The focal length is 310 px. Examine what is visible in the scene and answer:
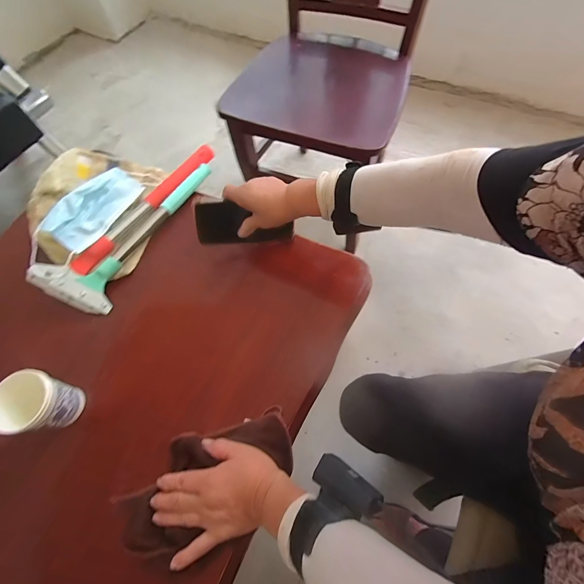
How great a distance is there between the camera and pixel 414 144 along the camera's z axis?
4.246 ft

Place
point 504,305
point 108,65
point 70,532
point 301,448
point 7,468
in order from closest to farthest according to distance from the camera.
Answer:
point 70,532 → point 7,468 → point 301,448 → point 504,305 → point 108,65

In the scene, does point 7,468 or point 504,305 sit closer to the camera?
point 7,468

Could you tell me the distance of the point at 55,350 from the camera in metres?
0.509

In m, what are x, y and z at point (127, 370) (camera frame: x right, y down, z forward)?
(-0.251, 0.119, 0.475)

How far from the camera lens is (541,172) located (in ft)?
0.766

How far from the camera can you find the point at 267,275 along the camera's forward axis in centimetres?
54.3

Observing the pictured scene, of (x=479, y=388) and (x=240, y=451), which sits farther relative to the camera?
(x=479, y=388)

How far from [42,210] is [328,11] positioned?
88.1cm

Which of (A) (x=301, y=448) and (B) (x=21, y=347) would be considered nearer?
(B) (x=21, y=347)

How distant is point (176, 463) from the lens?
15.78 inches

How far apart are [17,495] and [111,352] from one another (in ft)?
0.836

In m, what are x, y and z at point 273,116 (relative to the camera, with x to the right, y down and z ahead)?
(-0.045, -0.430, 0.767)

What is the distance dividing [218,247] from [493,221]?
1.313 feet

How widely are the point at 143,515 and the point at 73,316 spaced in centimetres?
32.5

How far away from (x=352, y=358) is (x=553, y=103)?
1.351 meters

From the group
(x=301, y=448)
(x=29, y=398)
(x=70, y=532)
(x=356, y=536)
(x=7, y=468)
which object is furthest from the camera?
(x=301, y=448)

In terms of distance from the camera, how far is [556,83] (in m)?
1.228

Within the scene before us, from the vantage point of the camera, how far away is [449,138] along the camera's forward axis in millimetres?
1345

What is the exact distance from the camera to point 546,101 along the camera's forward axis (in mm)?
1278

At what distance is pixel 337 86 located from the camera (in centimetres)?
85.4

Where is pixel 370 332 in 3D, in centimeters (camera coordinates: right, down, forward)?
(24.0, 12.2, 95.4)

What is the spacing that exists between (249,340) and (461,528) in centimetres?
40.9
